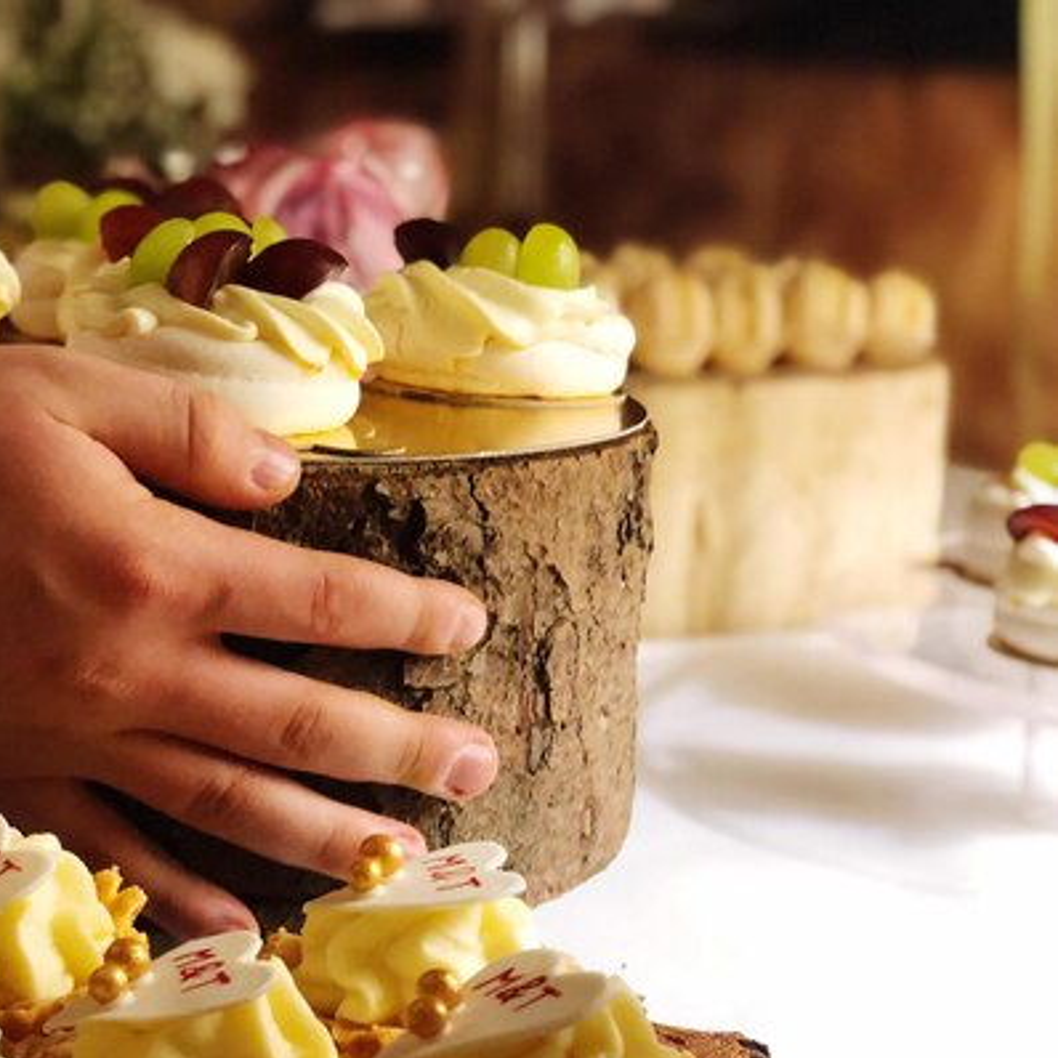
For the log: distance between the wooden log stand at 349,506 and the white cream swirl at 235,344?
Approx. 1.9 inches

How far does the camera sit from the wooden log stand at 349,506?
Approx. 29.0 inches

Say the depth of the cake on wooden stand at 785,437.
Approx. 42.7 inches

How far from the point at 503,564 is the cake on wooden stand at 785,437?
Approx. 14.0 inches

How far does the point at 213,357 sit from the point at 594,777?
Approx. 5.4 inches

